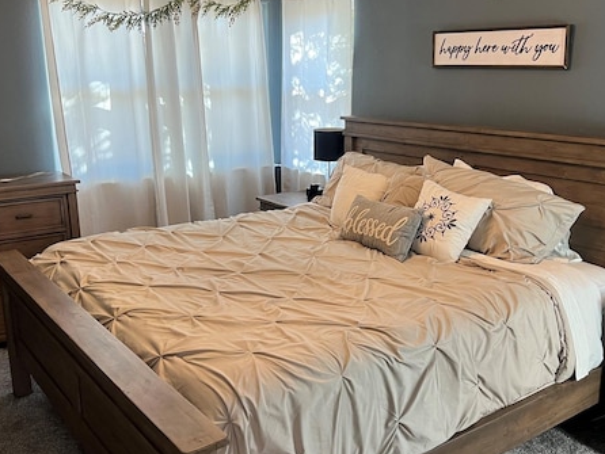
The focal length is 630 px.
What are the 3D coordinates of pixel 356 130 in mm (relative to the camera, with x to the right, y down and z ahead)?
(354, -633, 4150)

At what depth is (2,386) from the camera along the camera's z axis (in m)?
3.29

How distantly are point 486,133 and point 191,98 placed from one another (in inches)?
90.7

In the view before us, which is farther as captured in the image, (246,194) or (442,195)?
(246,194)

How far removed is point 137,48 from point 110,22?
0.78 feet

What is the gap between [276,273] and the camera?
2.69 meters

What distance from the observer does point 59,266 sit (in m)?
2.81

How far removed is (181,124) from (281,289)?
252cm

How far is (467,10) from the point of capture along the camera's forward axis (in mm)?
3467

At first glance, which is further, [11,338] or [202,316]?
[11,338]

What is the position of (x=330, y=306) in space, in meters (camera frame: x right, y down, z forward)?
(0.10, 0.29, 2.27)

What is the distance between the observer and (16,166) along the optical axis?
414 centimetres

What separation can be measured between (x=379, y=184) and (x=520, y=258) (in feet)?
2.91

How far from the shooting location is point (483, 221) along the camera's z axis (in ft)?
9.35

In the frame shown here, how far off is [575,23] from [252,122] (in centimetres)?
264

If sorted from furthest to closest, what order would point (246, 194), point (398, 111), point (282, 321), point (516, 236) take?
point (246, 194) → point (398, 111) → point (516, 236) → point (282, 321)

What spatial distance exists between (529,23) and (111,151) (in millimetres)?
2830

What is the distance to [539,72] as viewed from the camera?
315cm

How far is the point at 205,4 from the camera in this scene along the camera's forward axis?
15.1 feet

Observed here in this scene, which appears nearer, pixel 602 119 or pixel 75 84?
pixel 602 119

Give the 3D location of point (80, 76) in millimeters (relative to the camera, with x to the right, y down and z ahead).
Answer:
(-1456, -989, 4231)

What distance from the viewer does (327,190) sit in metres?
3.86

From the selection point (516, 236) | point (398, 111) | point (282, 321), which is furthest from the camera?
point (398, 111)
